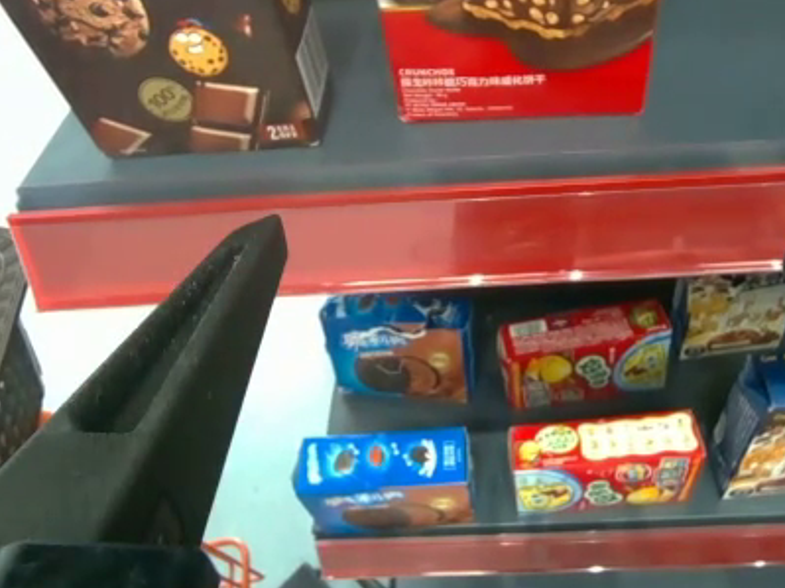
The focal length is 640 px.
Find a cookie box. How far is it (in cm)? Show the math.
Location: (608, 461)
Edges: (511, 471), (705, 454)
Apparent span = sqrt((705 - 511)^2 + (471 - 454)^2) = 195 px
Real span: about 13.0 cm
Depth = focal length * real span / apparent span = 640 * 13.0 / 195 = 42.7 cm
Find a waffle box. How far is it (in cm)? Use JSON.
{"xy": [158, 6], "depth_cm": 18.8}
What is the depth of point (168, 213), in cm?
21.6
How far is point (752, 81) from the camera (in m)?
0.23
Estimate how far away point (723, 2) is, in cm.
26.9
